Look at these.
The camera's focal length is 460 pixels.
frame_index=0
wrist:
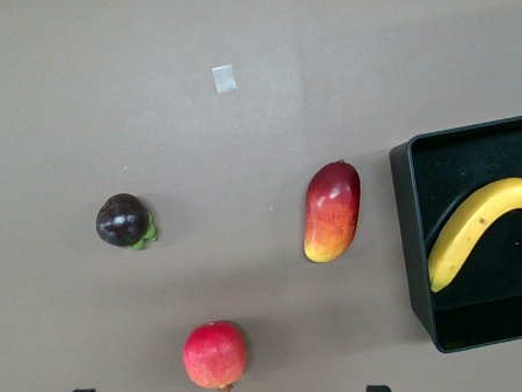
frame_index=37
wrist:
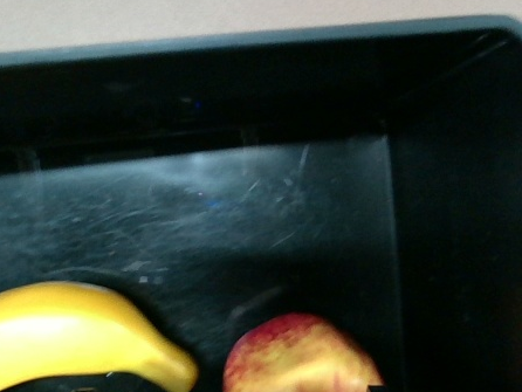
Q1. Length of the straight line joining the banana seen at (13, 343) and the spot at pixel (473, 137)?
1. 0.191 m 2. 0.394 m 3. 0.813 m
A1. 1. 0.191 m

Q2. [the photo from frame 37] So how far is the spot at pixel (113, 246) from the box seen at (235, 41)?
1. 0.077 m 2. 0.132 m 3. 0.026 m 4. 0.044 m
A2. 2. 0.132 m

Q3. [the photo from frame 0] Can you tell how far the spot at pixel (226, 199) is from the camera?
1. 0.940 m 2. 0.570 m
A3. 2. 0.570 m

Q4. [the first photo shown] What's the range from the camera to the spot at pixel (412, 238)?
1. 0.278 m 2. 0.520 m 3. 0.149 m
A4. 2. 0.520 m

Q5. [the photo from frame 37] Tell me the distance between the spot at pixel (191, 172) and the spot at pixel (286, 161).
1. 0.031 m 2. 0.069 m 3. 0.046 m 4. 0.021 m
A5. 3. 0.046 m

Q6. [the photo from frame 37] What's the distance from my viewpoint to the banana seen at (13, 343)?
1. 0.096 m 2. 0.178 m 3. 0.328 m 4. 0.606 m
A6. 2. 0.178 m

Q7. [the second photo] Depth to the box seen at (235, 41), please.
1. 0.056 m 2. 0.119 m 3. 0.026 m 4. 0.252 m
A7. 2. 0.119 m

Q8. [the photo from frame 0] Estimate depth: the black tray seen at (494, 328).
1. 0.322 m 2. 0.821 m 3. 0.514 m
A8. 3. 0.514 m

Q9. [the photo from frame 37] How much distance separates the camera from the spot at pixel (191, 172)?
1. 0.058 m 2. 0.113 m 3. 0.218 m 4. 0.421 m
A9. 3. 0.218 m

